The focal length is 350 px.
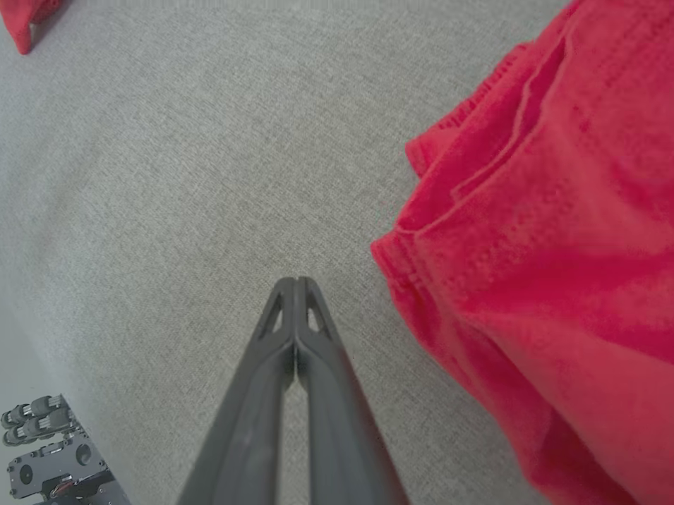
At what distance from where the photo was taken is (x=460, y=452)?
0.121m

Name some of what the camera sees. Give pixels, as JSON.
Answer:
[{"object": "shorts", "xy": [598, 245]}]

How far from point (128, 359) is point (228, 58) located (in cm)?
16.1

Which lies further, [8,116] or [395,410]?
[8,116]

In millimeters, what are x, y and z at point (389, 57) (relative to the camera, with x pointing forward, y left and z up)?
(150, -22, 85)

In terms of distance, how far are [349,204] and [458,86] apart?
0.064 metres

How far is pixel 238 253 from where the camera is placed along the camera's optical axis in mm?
151

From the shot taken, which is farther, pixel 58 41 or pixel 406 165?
pixel 58 41

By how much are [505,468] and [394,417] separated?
0.124 ft

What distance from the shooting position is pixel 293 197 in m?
0.148

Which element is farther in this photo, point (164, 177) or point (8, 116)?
point (8, 116)

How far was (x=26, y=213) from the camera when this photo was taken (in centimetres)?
20.1

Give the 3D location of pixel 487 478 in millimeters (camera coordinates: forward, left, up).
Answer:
(118, -50, -75)

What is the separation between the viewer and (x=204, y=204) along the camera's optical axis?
15.9cm

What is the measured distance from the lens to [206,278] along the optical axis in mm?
154

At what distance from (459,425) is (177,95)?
0.199 metres

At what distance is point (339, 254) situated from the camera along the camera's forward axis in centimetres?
14.0

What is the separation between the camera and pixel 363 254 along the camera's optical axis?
0.137 m
